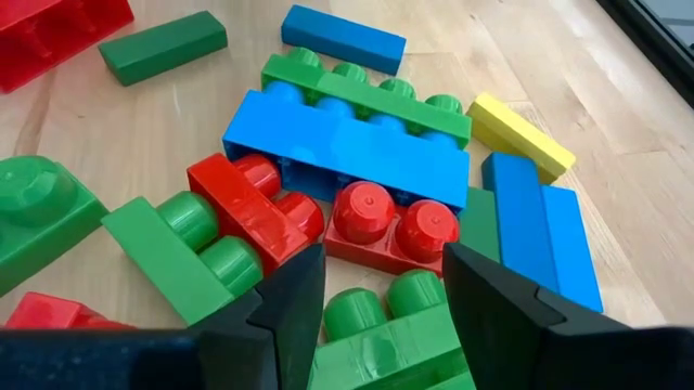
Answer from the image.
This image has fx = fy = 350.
Tell me the distance between the camera and the green brick @ [171, 43].

Around 8.8 inches.

Where's the green brick @ [171, 43] relative to the claw, left or right?

Pretty sure it's left.

Tell me how to nudge the arm so it's aiming right at the long blue brick @ [336, 37].

About 0.8 inches left and 3.0 inches up.

how far r the fingers from the red two-stud block @ [386, 237]

Approximately 2.5 inches.

Is moving up or moving down in the wrist cam view what aims the gripper at the green brick @ [171, 43]?

Up, as the camera sees it.

How far away along the pointing direction is the long blue brick @ [336, 37] from the gripper fingertips?

Roughly 7.2 inches ahead of the tips.

